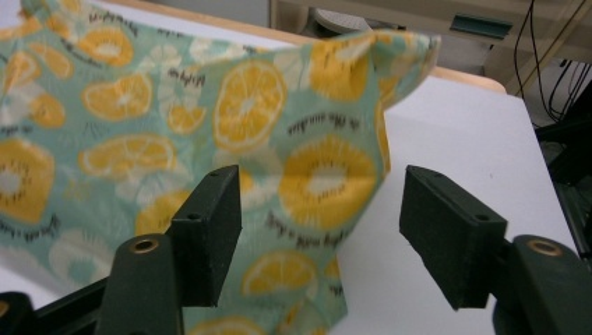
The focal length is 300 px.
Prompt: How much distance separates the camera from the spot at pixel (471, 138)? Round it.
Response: About 32cm.

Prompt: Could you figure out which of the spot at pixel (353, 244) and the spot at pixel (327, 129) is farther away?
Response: The spot at pixel (353, 244) is farther.

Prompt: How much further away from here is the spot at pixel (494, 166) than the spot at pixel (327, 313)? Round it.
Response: Around 11cm deeper.

